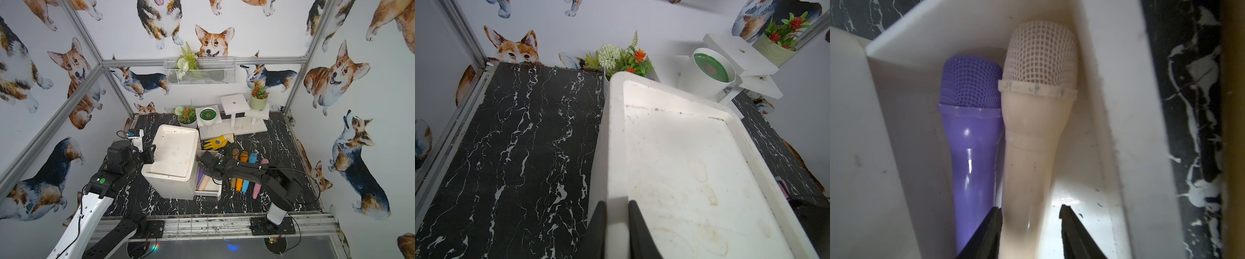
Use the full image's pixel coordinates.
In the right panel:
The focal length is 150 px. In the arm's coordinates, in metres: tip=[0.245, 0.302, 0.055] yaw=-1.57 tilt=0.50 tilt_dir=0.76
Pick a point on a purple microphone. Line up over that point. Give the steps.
Purple microphone: pixel (971, 134)
Going straight down, the gripper lands at: (1049, 183)
Error right in the image: about -0.040 m
Error up in the image: about 0.049 m
Image right, in the arm's axes = (cos(yaw), sin(yaw)) = (cos(-1.57), sin(-1.57)) = (0.001, -1.000)
Image up, in the arm's axes = (-sin(yaw), cos(yaw)) = (1.000, 0.001)
Move = error right * image right + error up * image up = -0.040 * (0.001, -1.000) + 0.049 * (1.000, 0.001) = (0.049, 0.040) m
Target = tip + move = (0.245, 0.302) + (0.049, 0.040) = (0.294, 0.342) m
Distance to move = sqrt(0.049^2 + 0.040^2) = 0.063 m
Lined up before the move (within 0.02 m)? 0.063 >= 0.02, so no
